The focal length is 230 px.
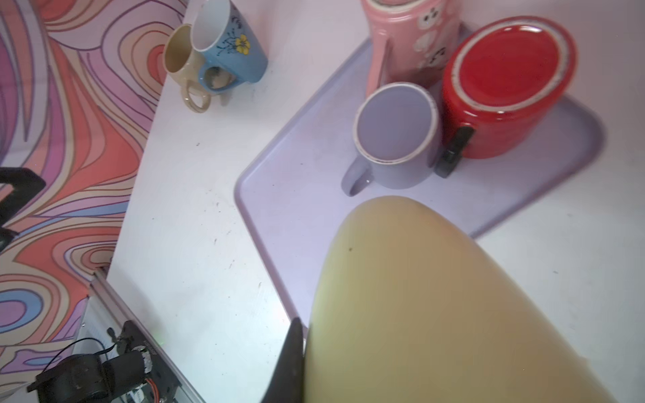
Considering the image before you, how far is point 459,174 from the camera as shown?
0.823 ft

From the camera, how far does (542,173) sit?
22.0 cm

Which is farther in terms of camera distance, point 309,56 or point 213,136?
point 213,136

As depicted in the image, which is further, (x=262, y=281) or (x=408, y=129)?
(x=262, y=281)

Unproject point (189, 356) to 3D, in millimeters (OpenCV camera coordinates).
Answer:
(-217, 265, 408)

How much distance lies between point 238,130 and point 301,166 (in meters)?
0.162

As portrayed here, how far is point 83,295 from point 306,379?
2.714ft

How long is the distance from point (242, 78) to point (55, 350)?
0.804 metres

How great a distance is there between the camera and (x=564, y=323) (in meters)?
0.203

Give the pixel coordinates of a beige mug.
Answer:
[179, 59]

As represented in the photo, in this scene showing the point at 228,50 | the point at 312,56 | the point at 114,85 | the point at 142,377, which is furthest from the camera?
the point at 114,85

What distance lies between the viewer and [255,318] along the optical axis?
0.354 metres

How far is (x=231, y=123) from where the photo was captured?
0.431 meters

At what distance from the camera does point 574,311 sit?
0.661 ft

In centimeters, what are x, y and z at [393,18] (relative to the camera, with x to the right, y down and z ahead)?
(7.1, -14.4, 18.9)

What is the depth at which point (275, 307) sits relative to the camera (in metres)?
0.341

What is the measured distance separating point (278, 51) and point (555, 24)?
0.356 m

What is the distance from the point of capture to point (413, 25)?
189mm
